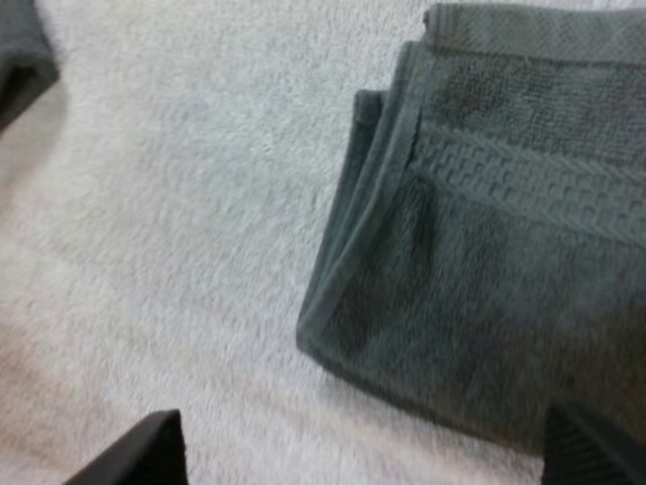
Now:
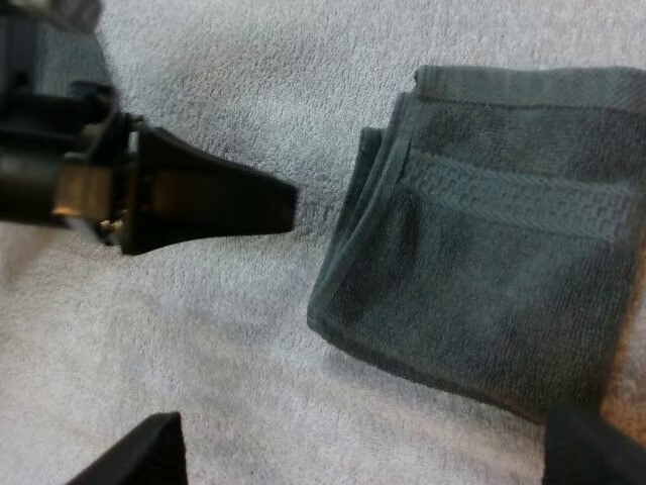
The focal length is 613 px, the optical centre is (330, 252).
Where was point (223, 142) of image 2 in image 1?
[181, 108]
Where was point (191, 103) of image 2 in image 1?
[139, 56]
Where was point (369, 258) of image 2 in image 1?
[372, 269]
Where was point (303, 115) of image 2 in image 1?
[279, 71]
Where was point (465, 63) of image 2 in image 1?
[492, 1]
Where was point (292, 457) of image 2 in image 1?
out of view
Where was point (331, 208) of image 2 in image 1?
[321, 194]
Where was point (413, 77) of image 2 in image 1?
[421, 19]
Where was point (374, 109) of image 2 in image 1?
[371, 62]
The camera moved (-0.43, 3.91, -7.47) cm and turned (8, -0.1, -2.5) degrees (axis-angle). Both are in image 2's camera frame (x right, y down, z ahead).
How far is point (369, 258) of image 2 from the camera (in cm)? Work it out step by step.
Same point in image 1: (372, 269)
Lens distortion: small
Without the rotation = (372, 269) rotated by (-8, 0.1, 2.5) degrees = (371, 357)
Parallax in y = 357 − 258 = 99 px
Pixels from centre = 357 − 252 = 105 px
Depth = (focal length × move down − pixels from centre × move ahead) ÷ parallax = (613 × 3.91 − 105 × (-7.47)) ÷ 99 = (2396.83 − (-784.35)) ÷ 99 = 3181.18 ÷ 99 = 32.1 cm
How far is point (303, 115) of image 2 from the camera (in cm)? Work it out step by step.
Same point in image 1: (279, 71)
Lens distortion: small
Without the rotation = (279, 71) rotated by (-8, 0.1, 2.5) degrees = (287, 159)
Parallax in y = 159 − 115 = 44 px
Pixels from centre = 159 − 252 = -93 px
Depth = (focal length × move down − pixels from centre × move ahead) ÷ parallax = (613 × 3.91 − (-93) × (-7.47)) ÷ 44 = (2396.83 − 694.71) ÷ 44 = 1702.12 ÷ 44 = 38.7 cm
